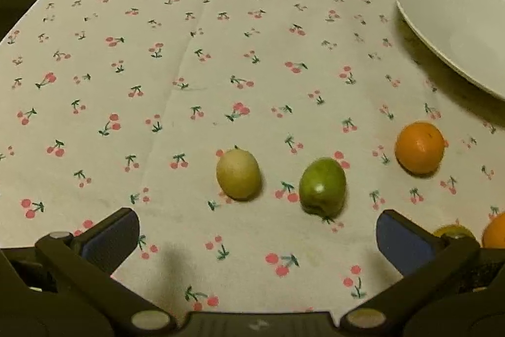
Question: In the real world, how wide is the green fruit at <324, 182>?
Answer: 2.6 centimetres

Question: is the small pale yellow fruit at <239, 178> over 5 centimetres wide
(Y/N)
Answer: N

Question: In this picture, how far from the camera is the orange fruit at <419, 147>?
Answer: 21.9 centimetres

